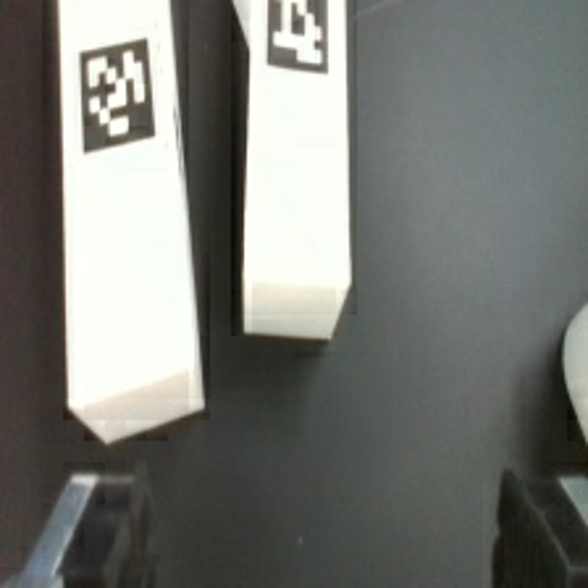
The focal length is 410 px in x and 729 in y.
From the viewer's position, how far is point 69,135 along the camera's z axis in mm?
117

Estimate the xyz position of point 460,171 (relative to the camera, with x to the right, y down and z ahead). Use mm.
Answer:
(65, -26, 166)

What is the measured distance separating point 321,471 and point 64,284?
0.304 feet

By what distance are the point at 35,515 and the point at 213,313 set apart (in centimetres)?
6.2

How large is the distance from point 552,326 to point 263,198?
4.47 inches

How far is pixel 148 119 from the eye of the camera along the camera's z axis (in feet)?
0.40

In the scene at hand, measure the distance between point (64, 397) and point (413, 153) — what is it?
13.4 cm

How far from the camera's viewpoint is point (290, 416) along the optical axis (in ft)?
0.45

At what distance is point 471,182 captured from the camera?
0.17 meters

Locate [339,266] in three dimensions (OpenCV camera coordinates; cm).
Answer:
(1.2, -0.4, 11.6)

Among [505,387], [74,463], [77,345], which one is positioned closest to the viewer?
[77,345]

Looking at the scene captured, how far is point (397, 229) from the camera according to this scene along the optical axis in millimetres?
157

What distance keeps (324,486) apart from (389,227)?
0.198 feet

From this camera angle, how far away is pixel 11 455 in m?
0.13

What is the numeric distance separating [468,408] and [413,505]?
29 mm

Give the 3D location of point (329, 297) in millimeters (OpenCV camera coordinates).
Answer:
(9, 1, 120)

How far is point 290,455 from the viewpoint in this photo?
135 mm

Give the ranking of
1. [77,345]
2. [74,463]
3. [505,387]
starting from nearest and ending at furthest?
1. [77,345]
2. [74,463]
3. [505,387]

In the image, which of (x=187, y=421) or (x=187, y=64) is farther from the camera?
(x=187, y=64)

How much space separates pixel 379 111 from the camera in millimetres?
167

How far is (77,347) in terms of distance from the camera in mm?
105

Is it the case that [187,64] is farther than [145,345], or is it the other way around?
[187,64]
